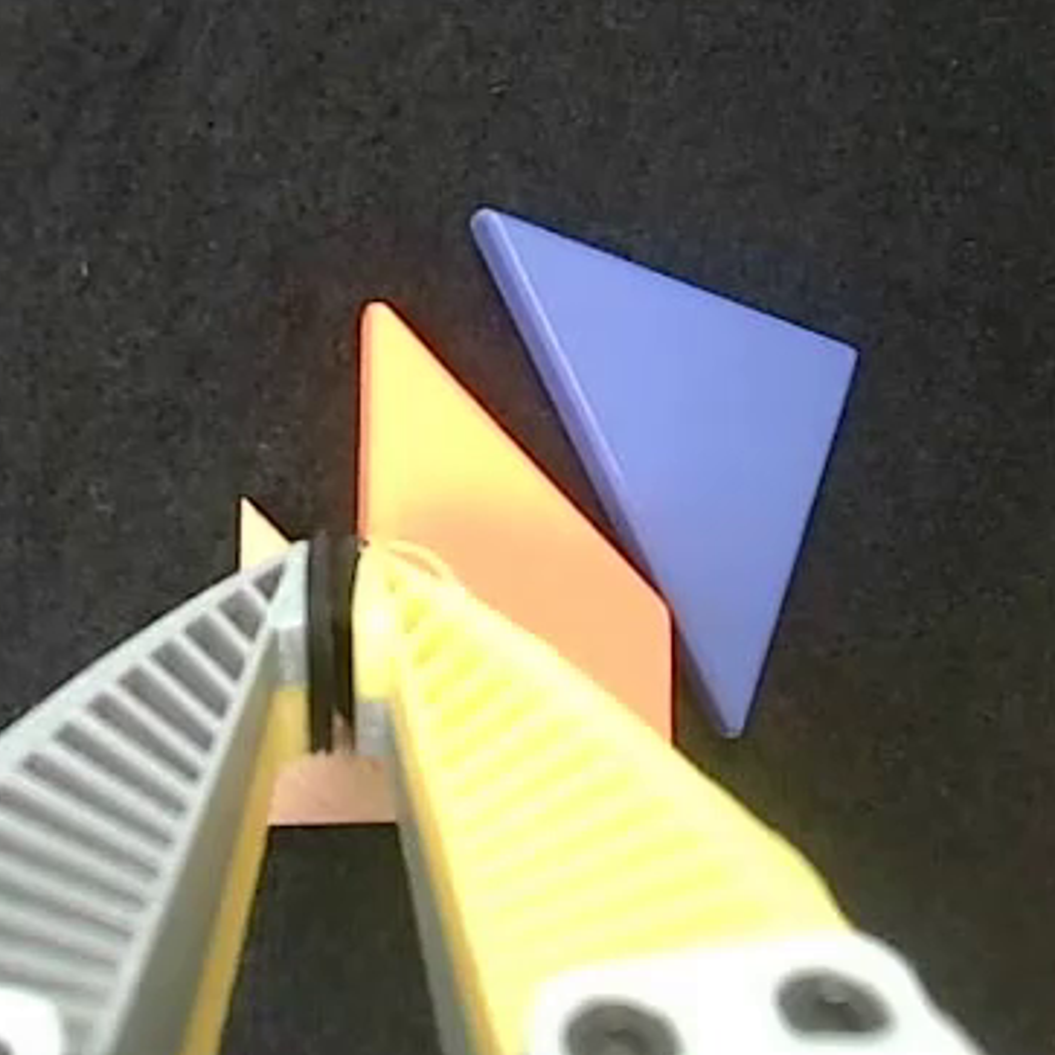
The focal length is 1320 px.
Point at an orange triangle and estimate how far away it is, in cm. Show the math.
Location: (492, 547)
Opposite edges: (358, 402), (672, 737)
Size in pixels = sqrt((672 - 358)^2 + (737 - 402)^2) = 459 px
Real size: about 5.1 cm
Depth = focal length * real size / size in pixels = 1320 * 5.1 / 459 = 14.7 cm
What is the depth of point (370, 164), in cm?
15.8
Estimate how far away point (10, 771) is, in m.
0.095
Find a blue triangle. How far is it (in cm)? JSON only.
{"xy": [684, 434], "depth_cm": 15.1}
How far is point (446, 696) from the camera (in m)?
0.107
